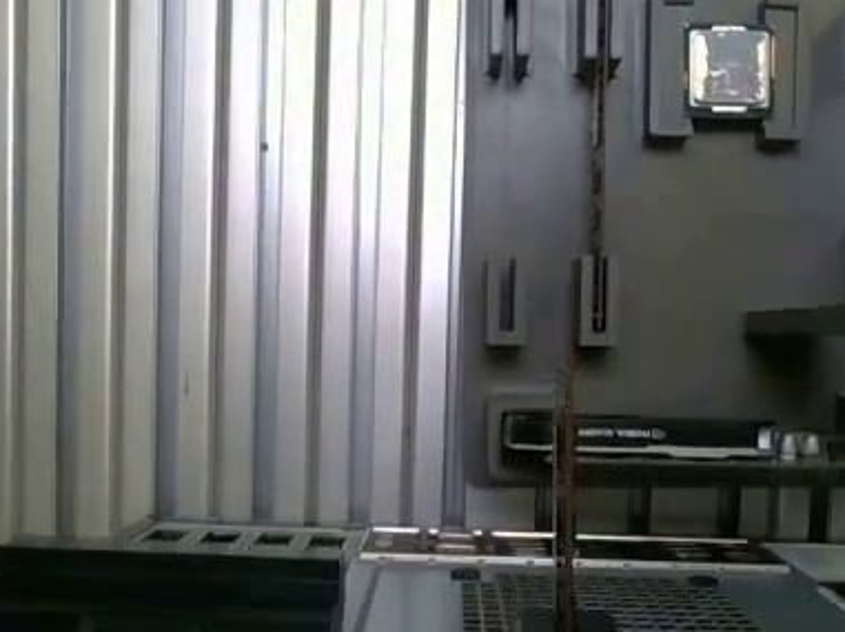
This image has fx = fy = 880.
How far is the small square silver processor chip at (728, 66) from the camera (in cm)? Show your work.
Physical span ≈ 3.5 cm
Endpoints: (728, 25), (728, 116)
Span in pixels = 116 - 25 = 91 px
Depth = focal length × physical span / span in pixels = 880 × 3.5 / 91 = 33.8 cm
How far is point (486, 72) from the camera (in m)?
0.346
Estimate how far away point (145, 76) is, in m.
0.348
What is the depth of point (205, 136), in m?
0.351
